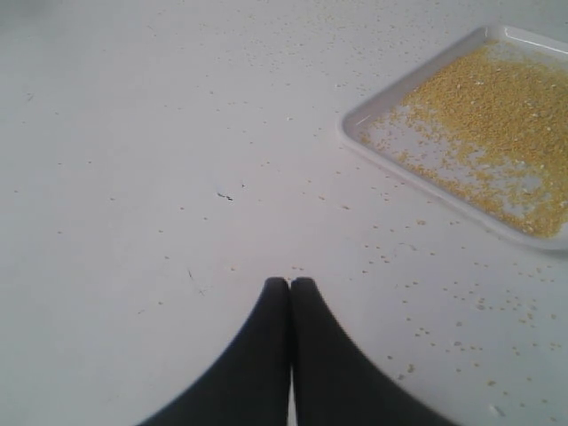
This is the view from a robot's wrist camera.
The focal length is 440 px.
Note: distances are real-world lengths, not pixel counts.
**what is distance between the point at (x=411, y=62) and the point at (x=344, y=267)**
26.1 cm

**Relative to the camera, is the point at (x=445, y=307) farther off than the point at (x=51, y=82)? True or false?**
false

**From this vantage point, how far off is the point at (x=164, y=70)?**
46.2 cm

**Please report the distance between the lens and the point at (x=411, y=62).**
44.2 cm

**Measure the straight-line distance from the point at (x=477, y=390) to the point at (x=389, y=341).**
4.7 cm

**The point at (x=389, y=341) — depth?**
23.9 cm

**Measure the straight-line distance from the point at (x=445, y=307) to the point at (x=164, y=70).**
36.0 cm

